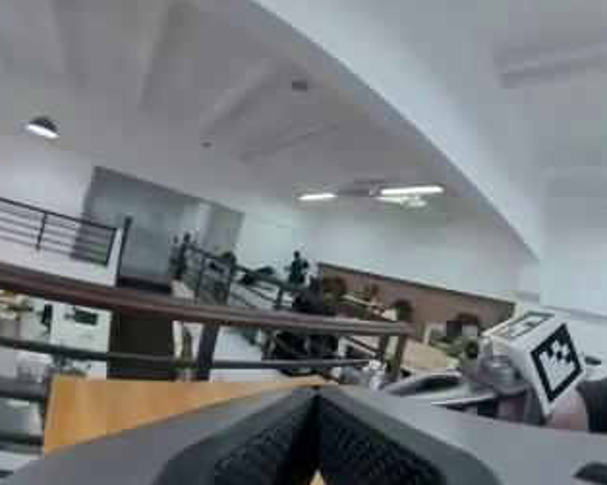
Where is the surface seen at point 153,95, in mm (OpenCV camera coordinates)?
(-2402, -2344, 4195)

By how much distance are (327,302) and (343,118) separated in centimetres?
256.8

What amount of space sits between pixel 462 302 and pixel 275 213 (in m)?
4.055

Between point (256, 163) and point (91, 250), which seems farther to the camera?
point (256, 163)

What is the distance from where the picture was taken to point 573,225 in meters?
2.939

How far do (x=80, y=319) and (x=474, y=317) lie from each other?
6.121 meters

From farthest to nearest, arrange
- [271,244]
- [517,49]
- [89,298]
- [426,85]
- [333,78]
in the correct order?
[271,244]
[517,49]
[426,85]
[333,78]
[89,298]

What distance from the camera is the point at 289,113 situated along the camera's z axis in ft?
12.674

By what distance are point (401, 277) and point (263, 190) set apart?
3.272 metres

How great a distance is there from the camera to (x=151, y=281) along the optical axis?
5262mm

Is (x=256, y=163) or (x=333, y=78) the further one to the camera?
(x=256, y=163)

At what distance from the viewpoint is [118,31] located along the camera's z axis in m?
2.784

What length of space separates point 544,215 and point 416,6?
314.2 cm

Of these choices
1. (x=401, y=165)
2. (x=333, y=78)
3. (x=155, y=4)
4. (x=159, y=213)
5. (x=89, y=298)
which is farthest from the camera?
(x=159, y=213)

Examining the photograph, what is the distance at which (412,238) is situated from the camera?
484.1cm

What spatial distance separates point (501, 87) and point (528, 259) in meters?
2.265

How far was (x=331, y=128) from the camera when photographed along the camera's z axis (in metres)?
3.899

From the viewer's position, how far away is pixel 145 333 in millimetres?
4215

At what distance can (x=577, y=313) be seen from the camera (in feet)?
9.058

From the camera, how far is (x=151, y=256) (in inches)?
205.81

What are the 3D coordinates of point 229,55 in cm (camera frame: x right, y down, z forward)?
(-86.8, -215.1, 303.2)

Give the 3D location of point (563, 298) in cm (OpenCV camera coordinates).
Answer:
(322.9, 69.3, 288.7)

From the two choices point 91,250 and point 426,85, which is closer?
point 426,85
